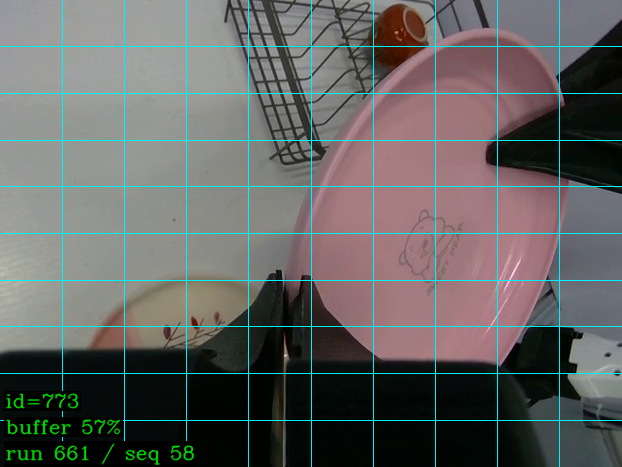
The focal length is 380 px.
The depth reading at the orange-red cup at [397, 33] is 51.8 centimetres.
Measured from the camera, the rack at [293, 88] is 36.5 centimetres away.
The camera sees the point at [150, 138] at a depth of 38.1 centimetres.
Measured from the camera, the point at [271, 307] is 10.6 centimetres away.
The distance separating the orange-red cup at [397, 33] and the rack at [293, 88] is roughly 24.6 centimetres.
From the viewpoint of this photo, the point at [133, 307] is 34.2 centimetres away.
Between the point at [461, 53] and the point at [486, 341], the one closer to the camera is the point at [461, 53].
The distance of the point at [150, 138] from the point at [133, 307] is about 16.8 centimetres.
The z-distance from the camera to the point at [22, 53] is 33.5 centimetres.
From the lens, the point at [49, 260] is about 31.8 centimetres away.
